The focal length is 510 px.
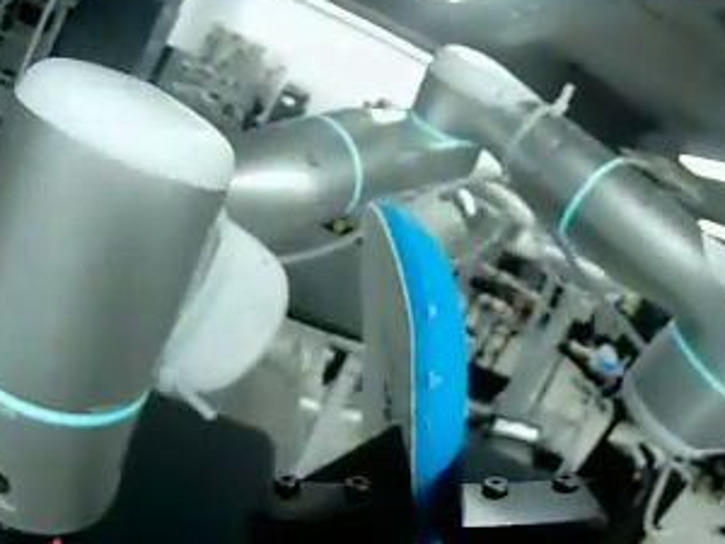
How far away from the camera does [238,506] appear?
0.634 metres

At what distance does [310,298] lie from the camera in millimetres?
1559

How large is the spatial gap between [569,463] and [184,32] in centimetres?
531.8

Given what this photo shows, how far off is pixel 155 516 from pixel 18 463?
459 mm

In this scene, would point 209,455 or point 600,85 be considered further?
point 600,85

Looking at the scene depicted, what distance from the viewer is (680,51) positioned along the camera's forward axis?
324.0 centimetres

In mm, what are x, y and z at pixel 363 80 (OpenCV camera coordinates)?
(-18, -2047, 5247)

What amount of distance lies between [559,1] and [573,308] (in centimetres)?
295.3

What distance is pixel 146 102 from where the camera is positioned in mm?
153

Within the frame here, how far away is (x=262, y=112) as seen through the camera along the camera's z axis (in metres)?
5.069

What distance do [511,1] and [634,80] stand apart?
1.484 m

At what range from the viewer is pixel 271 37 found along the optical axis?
5.048m

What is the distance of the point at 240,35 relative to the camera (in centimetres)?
499.5

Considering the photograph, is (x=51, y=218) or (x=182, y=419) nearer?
(x=51, y=218)

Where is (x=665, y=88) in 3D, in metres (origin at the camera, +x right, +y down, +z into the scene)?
(2.874, -1.768, 4.054)

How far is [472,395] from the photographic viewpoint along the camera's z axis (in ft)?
8.295

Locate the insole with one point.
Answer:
(416,458)

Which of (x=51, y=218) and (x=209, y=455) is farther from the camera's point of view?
(x=209, y=455)
